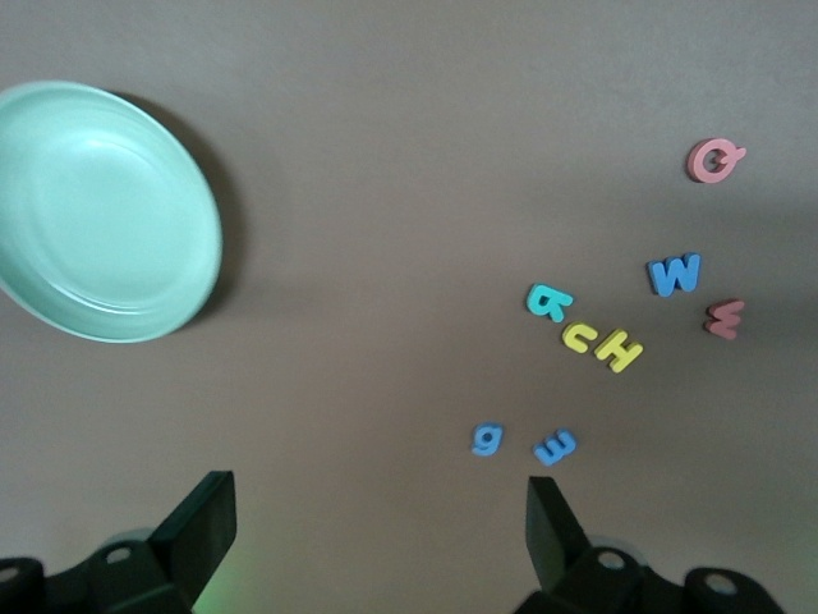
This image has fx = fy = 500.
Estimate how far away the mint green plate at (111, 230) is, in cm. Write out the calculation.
Physical size ~ 19.4 cm
Opposite edges: (110, 95), (110, 340)
Size in the image = 340 - 95 = 245 px
Distance from the camera = focal length * physical size / size in the image = 500 * 19.4 / 245 = 39.6 cm
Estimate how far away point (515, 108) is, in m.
0.367
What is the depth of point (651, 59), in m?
0.355
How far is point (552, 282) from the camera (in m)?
0.417
